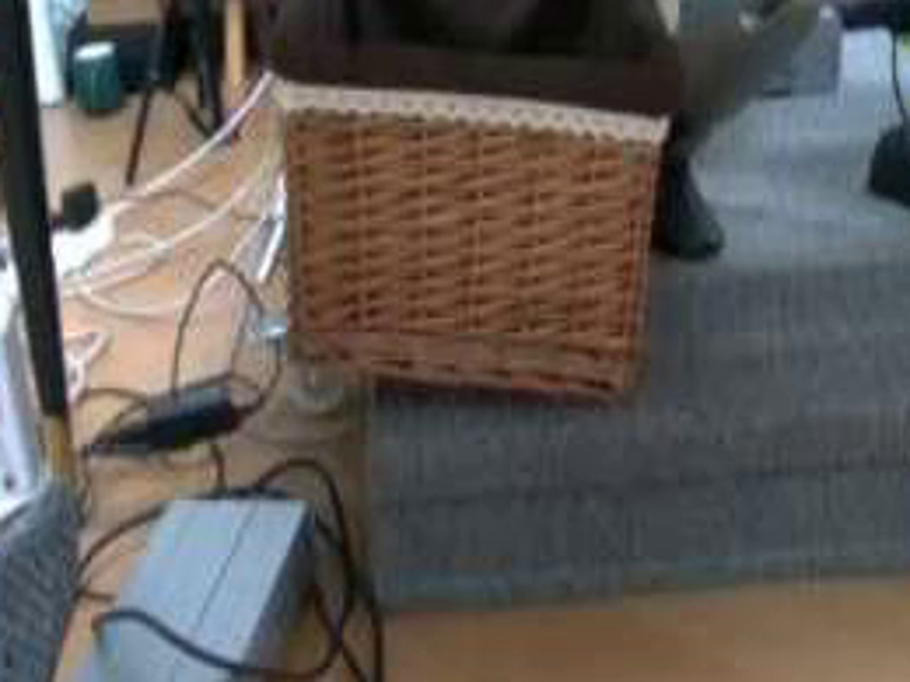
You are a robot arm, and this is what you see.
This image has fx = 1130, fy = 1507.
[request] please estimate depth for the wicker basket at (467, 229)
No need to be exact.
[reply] 0.88 metres
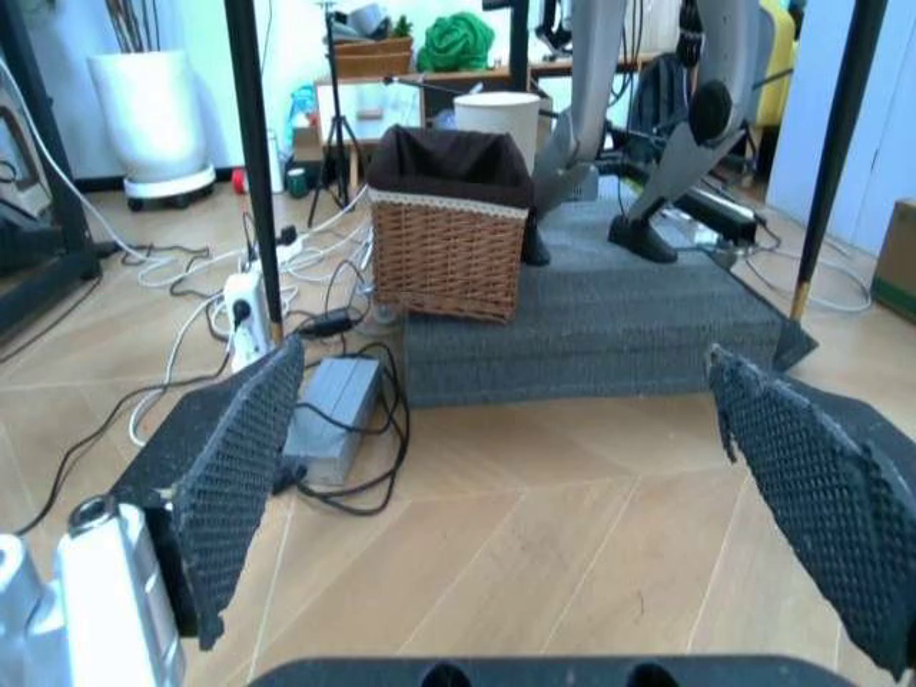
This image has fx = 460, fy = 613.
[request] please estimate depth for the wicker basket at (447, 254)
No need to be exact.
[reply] 0.89 metres
